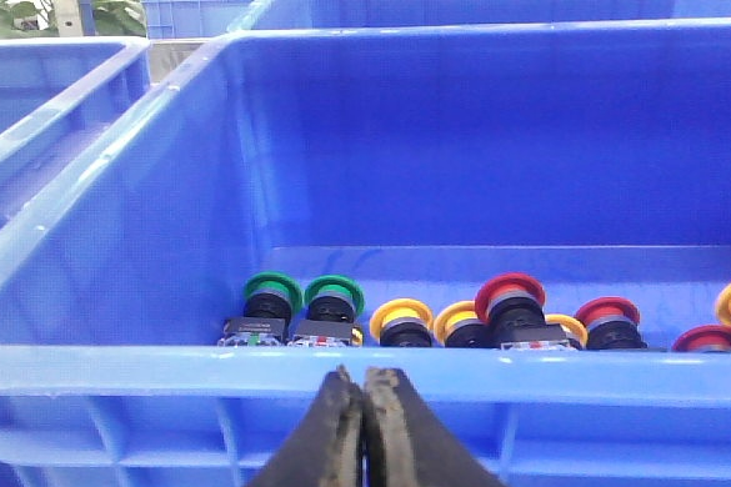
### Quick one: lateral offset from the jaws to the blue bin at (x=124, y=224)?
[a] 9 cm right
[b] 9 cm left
b

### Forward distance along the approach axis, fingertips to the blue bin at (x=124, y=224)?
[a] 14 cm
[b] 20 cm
a

